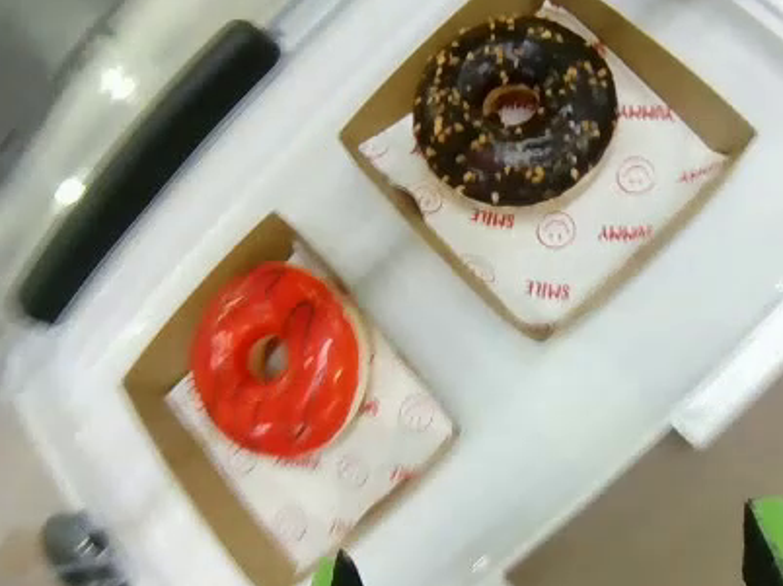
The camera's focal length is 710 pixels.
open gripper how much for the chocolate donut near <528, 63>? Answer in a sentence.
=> I'd put it at 88 mm.
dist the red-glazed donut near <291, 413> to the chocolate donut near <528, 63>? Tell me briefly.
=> Somewhere around 187 mm.
